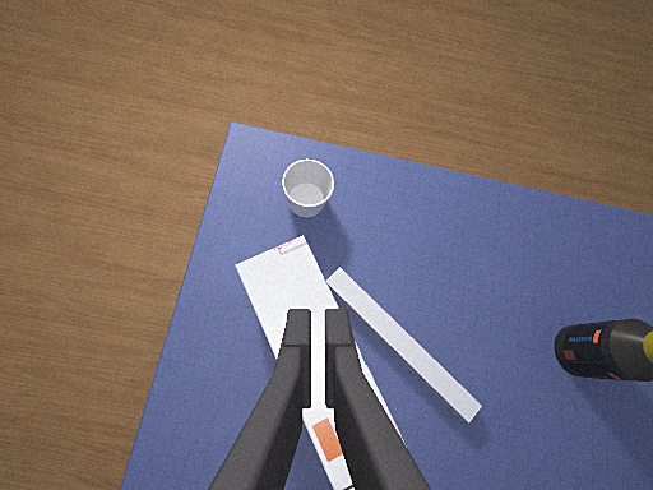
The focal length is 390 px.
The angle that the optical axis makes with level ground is 73 degrees.
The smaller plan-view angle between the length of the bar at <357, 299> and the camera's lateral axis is 44 degrees.
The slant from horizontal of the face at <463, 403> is 1 degree.
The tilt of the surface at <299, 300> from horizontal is 0 degrees.
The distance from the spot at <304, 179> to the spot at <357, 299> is 14.6 centimetres.
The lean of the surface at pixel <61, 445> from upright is 90 degrees.
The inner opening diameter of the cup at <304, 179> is 4.9 centimetres.
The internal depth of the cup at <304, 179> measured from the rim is 4.4 centimetres.
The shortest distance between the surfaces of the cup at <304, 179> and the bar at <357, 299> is 6.5 centimetres.
